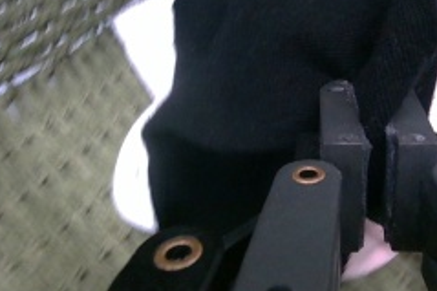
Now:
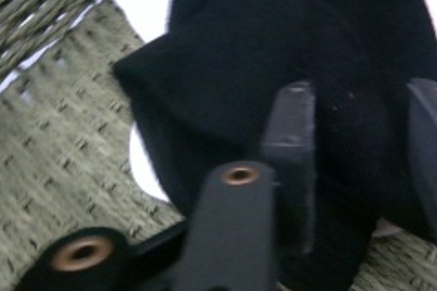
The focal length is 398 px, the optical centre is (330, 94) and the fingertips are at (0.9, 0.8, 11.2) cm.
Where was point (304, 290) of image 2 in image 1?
out of view
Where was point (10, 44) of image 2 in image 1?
[8, 61]
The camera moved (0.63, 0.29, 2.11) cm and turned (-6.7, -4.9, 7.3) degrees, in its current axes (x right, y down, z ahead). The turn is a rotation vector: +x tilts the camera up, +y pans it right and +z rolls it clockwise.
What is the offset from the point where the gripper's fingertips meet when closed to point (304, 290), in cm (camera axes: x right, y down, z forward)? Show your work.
Same point in image 1: out of view, so can't triangulate
Estimated depth ~ 11.9 cm
Right of the camera = (x - centre x) * depth / focal length = (304 - 330) * 11.9 / 398 = -0.8 cm
Down from the camera = (y - centre y) * depth / focal length = (290 - 94) * 11.9 / 398 = 5.9 cm
Offset = (right, down, depth) - fingertips = (-0.8, 5.9, 11.9) - (0.9, 0.8, 11.2) = (-1.7, 5.1, 0.7) cm
Between the fingers? no
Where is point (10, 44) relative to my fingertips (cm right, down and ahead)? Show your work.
Same point in image 1: (8, 61)
Lens distortion: small
With the camera's turn undone = (8, 61) rotated by (6.7, 4.9, -7.3) degrees = (54, 54)
Shift in x = 54 - 10 = 44 px
Pixels from centre = 54 - 330 = -276 px
Depth = (focal length * move right - pixels from centre * move ahead) / shift = (398 * 0.63 - (-276) * 2.11) / 44 = (250.74 - (-582.36)) / 44 = 833.1 / 44 = 18.9 cm
Right of the camera ~ -15.4 cm
Down from the camera ~ -2.4 cm
Offset = (right, down, depth) - fingertips = (-15.4, -2.4, 18.9) - (0.9, 0.8, 11.2) = (-16.3, -3.2, 7.7) cm
Between the fingers? no
